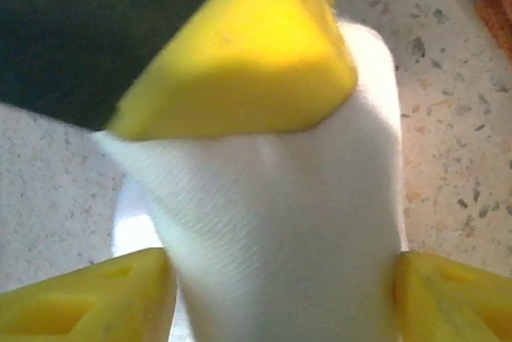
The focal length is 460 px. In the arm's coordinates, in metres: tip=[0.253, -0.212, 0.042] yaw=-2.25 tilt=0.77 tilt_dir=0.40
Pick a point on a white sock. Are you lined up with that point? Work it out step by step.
White sock: pixel (289, 214)
Where the gripper would land if it went straight down: (283, 274)
Gap right in the picture ≈ 0.010 m
Gap up in the picture ≈ 0.018 m
Picture right, in the arm's axes = (cos(yaw), sin(yaw)) = (cos(-2.25), sin(-2.25)) = (-0.628, -0.778)
Picture up, in the arm's axes = (-sin(yaw), cos(yaw)) = (0.778, -0.628)
Move = gap right × picture right + gap up × picture up = 0.010 × (-0.628, -0.778) + 0.018 × (0.778, -0.628) = (0.008, -0.019) m
New position = tip + move = (0.253, -0.212) + (0.008, -0.019) = (0.261, -0.231) m
Distance to move = √(0.008² + (-0.019)²) = 0.021 m
Lined up (within 0.02 m)? 0.021 ≥ 0.02, so no
